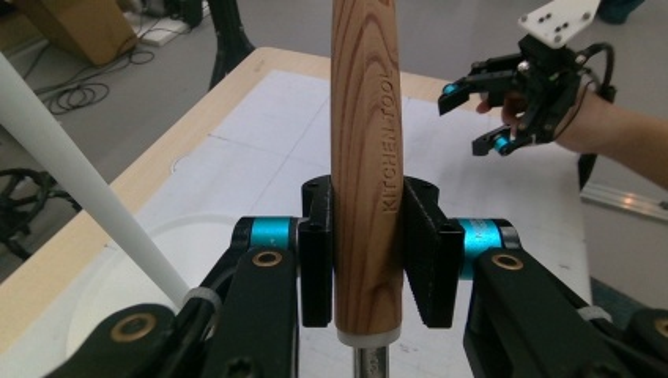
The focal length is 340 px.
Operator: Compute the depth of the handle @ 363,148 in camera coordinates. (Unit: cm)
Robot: About 8.1 cm.
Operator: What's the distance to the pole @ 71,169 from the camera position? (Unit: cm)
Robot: About 18.2 cm.
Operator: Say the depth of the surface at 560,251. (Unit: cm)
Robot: About 37.4 cm.
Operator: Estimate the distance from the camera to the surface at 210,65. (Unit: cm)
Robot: About 185.7 cm.
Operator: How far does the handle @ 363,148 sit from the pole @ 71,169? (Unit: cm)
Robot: About 18.0 cm.
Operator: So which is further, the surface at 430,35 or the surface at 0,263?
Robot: The surface at 430,35.
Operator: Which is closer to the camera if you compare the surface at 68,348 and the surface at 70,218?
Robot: The surface at 68,348.
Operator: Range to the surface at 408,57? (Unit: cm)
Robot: About 191.3 cm.
